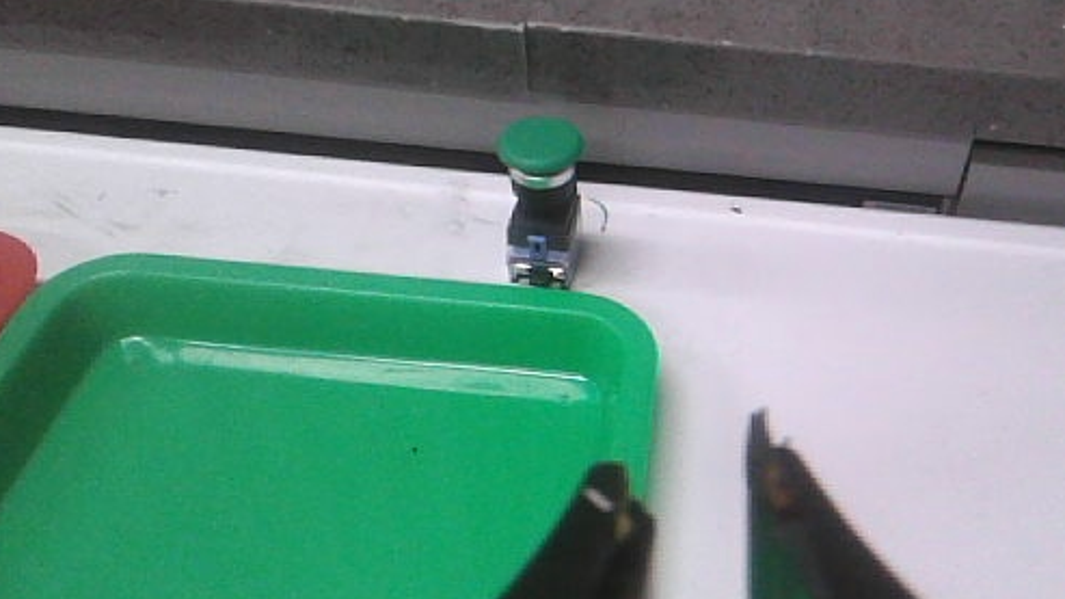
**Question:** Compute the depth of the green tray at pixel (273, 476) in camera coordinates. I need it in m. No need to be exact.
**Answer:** 0.42 m, roughly.

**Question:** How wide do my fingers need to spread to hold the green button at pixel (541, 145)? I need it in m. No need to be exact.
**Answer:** 0.04 m

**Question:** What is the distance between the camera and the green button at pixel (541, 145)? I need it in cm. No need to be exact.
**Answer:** The green button at pixel (541, 145) sits about 47 cm away.

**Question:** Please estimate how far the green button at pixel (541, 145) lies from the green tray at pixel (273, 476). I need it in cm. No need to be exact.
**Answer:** About 17 cm, straight-line.

